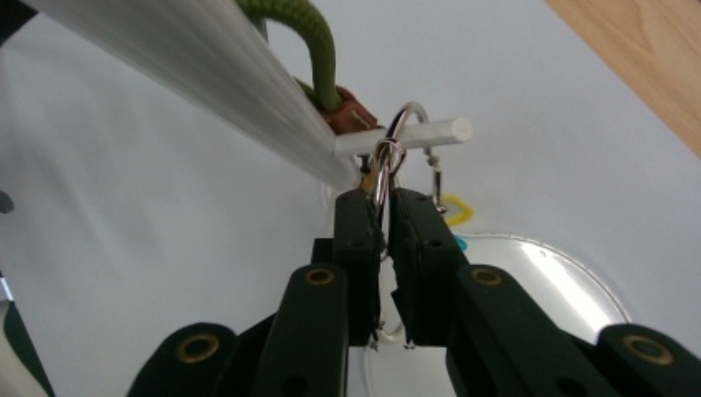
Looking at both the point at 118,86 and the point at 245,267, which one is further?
the point at 118,86

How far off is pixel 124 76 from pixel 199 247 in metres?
0.17

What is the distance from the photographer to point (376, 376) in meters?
0.24

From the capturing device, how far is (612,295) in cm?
22.5

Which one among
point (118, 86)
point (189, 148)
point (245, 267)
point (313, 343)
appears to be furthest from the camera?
point (118, 86)

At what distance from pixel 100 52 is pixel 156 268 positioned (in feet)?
0.69

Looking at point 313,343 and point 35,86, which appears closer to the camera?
point 313,343

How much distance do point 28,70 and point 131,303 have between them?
25.3cm

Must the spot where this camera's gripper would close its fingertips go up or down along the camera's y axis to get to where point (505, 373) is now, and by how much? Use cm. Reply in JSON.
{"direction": "down", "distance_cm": 1.9}

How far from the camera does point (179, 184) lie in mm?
302

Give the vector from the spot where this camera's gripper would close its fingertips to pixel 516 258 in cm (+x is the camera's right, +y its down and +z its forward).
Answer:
(10.1, 3.4, 12.4)

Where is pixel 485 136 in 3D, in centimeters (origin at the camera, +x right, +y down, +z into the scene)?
(9.6, -4.4, 25.5)

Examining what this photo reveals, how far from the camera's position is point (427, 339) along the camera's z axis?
0.271ft

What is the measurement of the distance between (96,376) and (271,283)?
0.18m

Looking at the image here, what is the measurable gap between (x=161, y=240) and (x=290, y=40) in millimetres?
198

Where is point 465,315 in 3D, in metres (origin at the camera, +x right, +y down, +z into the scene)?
(0.022, 0.022, 0.068)

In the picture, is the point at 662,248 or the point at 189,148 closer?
the point at 662,248

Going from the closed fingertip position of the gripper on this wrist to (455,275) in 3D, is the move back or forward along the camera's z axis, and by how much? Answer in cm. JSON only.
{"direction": "back", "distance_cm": 3.6}

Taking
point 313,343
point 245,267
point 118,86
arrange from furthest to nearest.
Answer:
point 118,86 → point 245,267 → point 313,343

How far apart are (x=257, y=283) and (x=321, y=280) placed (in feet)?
0.73

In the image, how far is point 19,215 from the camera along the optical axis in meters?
0.33

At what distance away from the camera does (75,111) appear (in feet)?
1.09

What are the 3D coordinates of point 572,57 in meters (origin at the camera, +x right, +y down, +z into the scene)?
(0.155, -0.098, 0.249)

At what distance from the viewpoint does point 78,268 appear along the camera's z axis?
31.5 centimetres

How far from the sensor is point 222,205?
292 millimetres

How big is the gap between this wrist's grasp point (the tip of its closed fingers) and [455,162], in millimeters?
163

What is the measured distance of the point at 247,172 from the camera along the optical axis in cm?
29.0
